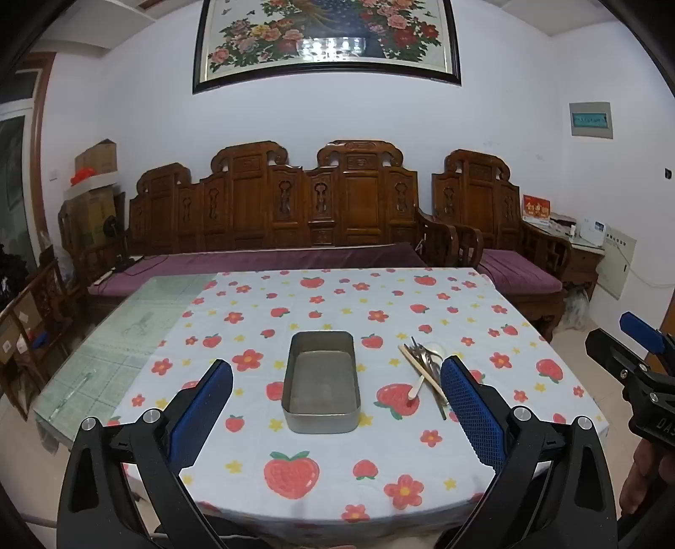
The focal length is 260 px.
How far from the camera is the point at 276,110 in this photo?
131.4cm

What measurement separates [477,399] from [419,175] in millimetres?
1659

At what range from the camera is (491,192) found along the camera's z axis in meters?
1.443

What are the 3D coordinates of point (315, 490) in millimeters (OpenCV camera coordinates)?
(-29, 279, 276)

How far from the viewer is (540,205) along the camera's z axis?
140.4 centimetres

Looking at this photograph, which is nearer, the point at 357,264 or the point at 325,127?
the point at 357,264

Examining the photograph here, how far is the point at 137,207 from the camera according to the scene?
1.474 meters

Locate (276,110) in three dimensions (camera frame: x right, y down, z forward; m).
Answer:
(-0.380, -1.105, 1.314)

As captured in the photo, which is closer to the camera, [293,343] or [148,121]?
[293,343]

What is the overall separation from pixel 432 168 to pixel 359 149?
48.3 centimetres

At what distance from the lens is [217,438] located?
34.1 cm

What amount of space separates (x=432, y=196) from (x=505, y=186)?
0.574m

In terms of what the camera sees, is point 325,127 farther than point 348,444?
Yes

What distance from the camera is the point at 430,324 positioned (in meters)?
0.627

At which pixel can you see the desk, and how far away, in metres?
[126, 338], 0.557 metres

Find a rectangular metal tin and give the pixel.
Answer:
(321, 382)

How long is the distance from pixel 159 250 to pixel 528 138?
9.321 feet

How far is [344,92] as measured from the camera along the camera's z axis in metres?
1.270

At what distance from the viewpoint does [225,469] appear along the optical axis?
29.1 cm
